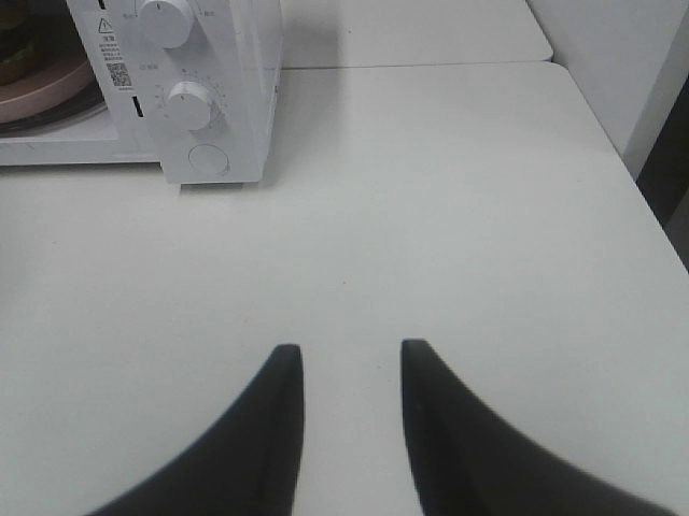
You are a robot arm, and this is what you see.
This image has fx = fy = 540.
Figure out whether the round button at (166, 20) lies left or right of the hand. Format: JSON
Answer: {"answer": "left"}
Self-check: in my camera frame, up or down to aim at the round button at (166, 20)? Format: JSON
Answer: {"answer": "up"}
